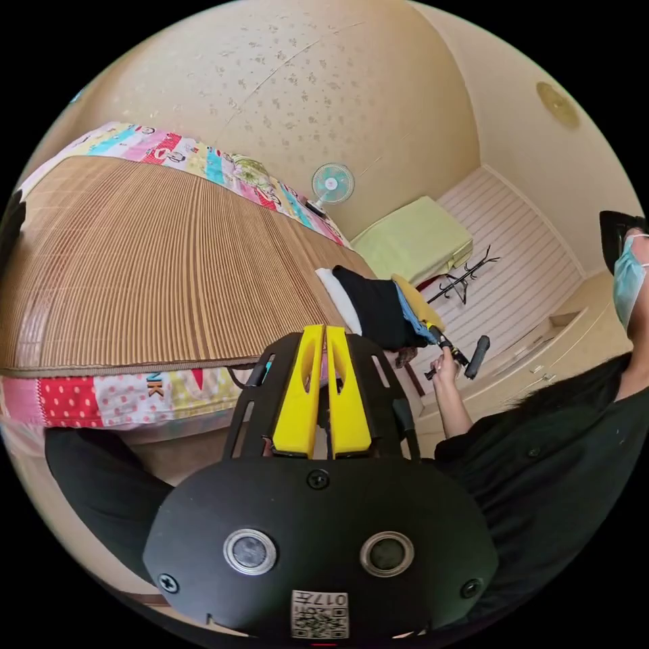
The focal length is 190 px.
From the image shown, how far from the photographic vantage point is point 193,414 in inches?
8.59

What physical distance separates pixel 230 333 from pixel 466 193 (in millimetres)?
3390

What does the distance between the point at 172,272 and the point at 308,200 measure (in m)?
1.540

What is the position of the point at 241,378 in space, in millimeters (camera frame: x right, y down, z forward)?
(-138, 79, 290)

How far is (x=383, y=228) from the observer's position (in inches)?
83.87

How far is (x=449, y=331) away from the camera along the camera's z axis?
2.154 m

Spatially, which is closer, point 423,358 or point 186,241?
point 186,241

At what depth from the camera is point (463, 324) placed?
2.061 metres

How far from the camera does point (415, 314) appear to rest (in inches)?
29.72

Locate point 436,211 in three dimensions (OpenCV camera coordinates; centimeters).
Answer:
(136.5, -147.4, 185.3)

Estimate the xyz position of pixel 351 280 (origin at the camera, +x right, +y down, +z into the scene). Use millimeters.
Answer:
(96, -189, 710)

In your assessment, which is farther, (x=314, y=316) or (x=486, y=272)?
(x=486, y=272)

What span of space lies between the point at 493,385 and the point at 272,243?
183.5 cm

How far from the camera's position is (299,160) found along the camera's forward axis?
1.168 m

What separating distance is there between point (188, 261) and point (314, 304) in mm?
361

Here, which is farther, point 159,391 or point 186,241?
point 186,241

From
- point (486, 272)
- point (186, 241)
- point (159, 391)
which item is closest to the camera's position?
point (159, 391)

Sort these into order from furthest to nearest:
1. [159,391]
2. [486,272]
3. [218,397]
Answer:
[486,272] > [218,397] > [159,391]

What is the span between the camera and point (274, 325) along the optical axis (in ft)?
1.329

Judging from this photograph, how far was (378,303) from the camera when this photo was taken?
2.398 ft

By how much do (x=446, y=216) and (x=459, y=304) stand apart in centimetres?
110.8

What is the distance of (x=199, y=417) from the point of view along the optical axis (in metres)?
0.229

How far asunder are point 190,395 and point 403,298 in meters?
0.821
